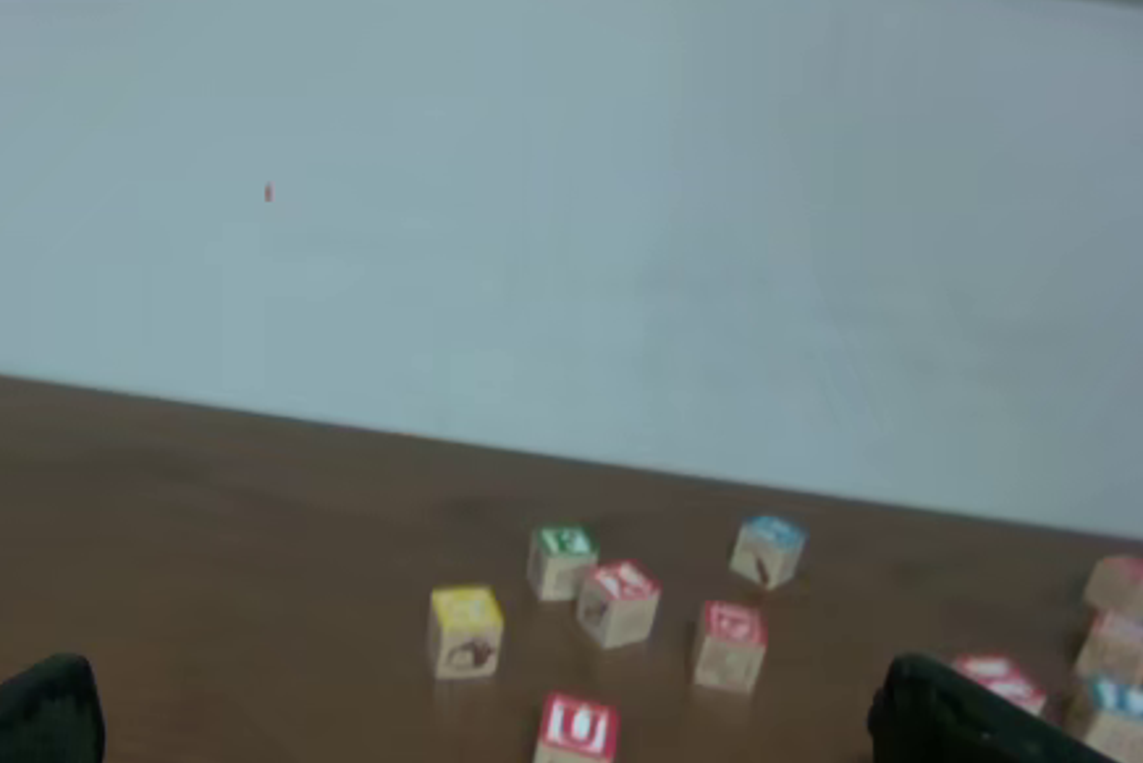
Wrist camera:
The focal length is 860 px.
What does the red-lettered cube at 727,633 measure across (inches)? 1.2 in
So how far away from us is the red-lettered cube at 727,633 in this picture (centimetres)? 41.7 cm
